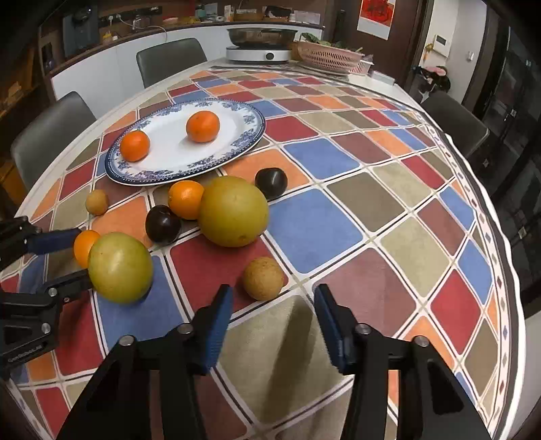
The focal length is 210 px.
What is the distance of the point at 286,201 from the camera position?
7.07 inches

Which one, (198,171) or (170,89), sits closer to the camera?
(198,171)

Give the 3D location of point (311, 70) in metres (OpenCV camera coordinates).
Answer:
(0.126, -0.546, 0.536)

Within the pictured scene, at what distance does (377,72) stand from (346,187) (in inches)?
35.35

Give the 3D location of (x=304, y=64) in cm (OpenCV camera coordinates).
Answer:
(10.6, -59.0, 54.9)

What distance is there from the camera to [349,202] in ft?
0.61

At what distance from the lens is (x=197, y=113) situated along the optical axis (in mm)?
203

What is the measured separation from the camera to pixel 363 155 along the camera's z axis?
23.7cm

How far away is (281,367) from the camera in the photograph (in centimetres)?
10.7

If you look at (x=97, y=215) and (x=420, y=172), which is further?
(x=420, y=172)

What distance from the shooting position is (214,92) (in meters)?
0.34

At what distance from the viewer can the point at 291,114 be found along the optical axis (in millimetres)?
286

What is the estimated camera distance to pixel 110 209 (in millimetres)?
164

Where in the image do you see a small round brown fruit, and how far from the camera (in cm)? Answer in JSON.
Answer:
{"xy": [263, 278], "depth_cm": 11.7}

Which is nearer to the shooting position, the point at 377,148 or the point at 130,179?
the point at 130,179

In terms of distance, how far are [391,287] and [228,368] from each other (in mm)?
130

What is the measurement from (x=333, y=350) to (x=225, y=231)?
89 millimetres

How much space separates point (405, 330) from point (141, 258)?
0.626 ft
